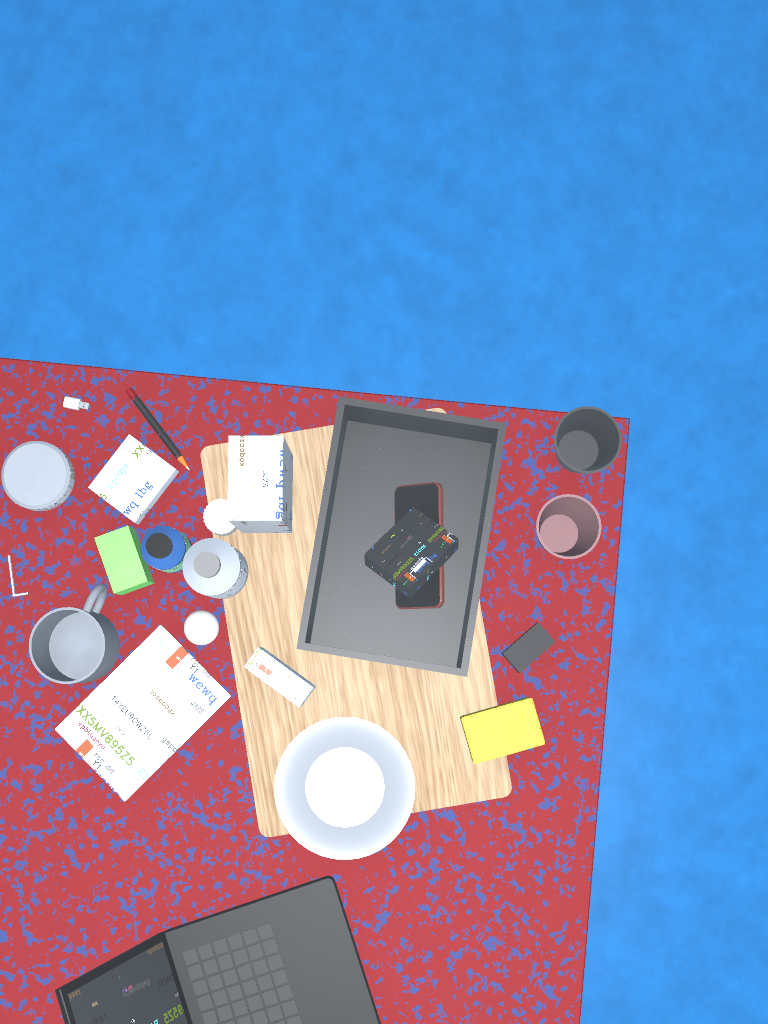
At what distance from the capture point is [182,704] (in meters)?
1.785

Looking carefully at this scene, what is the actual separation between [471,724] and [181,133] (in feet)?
5.046

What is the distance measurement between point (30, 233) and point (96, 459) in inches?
44.46

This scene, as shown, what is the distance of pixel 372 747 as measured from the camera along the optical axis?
178.0 centimetres

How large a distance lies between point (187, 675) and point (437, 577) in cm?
33.8

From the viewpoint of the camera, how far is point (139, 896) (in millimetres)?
1772

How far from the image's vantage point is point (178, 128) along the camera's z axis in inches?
111.01

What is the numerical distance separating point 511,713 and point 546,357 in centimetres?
116.3

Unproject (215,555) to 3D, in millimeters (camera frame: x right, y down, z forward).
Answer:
(-193, 50, 1665)

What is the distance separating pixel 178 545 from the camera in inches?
68.06

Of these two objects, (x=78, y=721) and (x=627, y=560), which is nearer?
(x=78, y=721)

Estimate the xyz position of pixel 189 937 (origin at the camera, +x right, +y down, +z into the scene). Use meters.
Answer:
(-0.235, 0.514, 1.756)

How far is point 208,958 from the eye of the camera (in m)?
1.753

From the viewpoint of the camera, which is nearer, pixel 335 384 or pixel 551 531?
pixel 551 531

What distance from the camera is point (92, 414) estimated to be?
6.005 feet

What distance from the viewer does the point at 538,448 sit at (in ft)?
5.986
